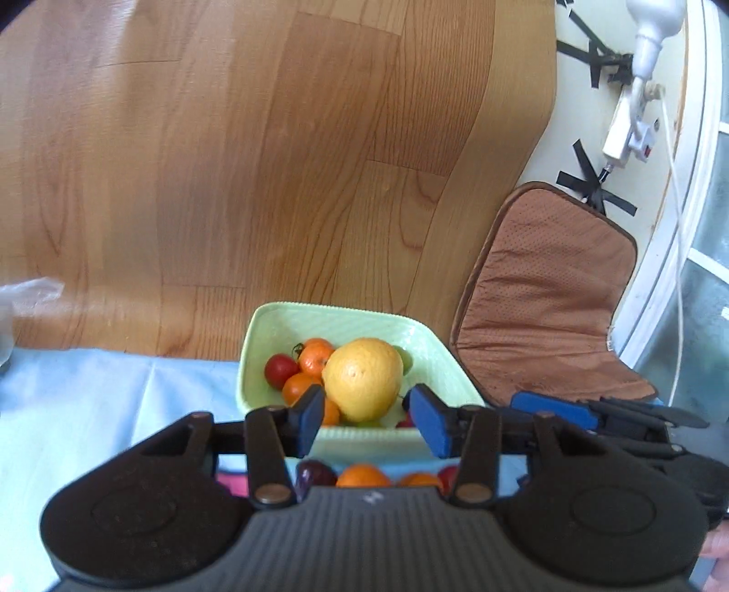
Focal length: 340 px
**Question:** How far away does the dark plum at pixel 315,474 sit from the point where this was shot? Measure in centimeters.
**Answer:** 18 centimeters

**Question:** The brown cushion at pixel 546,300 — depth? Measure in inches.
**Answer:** 17 inches

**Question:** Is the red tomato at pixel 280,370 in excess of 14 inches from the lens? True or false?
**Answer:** false

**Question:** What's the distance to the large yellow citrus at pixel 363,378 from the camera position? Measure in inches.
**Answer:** 9 inches

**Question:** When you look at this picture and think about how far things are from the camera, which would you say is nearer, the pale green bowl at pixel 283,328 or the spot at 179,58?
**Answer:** the spot at 179,58

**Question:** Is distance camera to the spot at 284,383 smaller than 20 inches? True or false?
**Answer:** true

